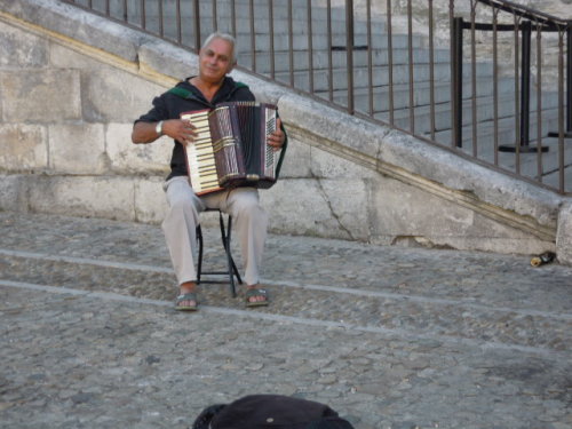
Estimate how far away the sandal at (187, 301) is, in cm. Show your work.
Endpoints: (175, 304), (198, 304)
Physical span ≈ 10.8 cm
Span in pixels = 198 - 175 = 23 px
Focal length ≈ 1430 px
Depth = focal length · physical span / span in pixels = 1430 · 10.8 / 23 = 671.5 cm
